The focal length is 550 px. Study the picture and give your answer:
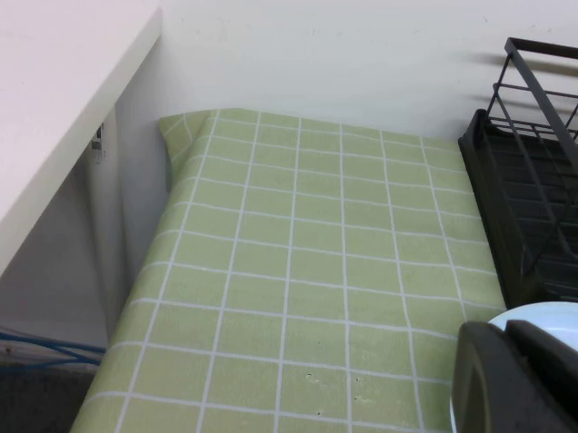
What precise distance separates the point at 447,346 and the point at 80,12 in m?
0.565

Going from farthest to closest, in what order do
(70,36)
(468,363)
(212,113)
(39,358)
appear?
(39,358) → (212,113) → (70,36) → (468,363)

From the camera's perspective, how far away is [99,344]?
1024mm

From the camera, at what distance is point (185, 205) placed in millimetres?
538

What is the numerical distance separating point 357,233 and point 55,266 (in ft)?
1.923

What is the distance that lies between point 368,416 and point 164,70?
52.2 cm

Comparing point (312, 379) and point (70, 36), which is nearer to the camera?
point (312, 379)

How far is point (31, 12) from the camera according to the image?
655 millimetres

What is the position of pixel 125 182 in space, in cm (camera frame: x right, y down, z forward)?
(-24.8, -5.1, 83.6)

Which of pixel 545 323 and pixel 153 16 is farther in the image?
pixel 153 16

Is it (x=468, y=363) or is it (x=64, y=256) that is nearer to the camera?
(x=468, y=363)

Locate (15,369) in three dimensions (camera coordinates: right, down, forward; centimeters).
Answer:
(-56.0, 31.6, 112.9)

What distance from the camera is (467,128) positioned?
2.406 feet

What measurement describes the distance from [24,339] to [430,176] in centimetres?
81.4

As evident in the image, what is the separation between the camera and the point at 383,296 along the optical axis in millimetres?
467

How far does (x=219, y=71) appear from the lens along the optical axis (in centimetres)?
71.3

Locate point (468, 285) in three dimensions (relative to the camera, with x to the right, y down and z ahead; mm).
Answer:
(160, 62, 491)

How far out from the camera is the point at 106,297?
912mm

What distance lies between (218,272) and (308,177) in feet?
0.603

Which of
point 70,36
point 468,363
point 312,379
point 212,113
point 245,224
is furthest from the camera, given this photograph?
point 212,113

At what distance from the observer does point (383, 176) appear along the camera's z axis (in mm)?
622

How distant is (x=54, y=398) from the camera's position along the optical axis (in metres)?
1.101

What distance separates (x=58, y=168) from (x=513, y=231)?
16.28 inches
